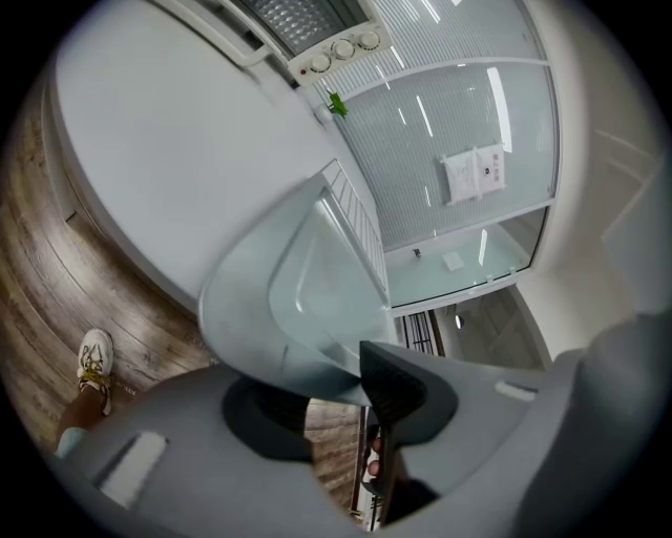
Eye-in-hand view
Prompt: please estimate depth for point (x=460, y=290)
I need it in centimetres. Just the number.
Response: 157.2

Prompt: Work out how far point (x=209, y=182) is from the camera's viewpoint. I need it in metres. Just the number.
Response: 0.075

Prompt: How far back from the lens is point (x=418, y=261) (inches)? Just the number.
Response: 83.0

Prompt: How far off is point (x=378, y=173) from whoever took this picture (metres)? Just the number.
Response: 0.864

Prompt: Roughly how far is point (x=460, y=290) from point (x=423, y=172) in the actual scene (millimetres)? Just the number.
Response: 1452

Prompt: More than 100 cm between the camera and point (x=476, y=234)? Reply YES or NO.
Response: YES.

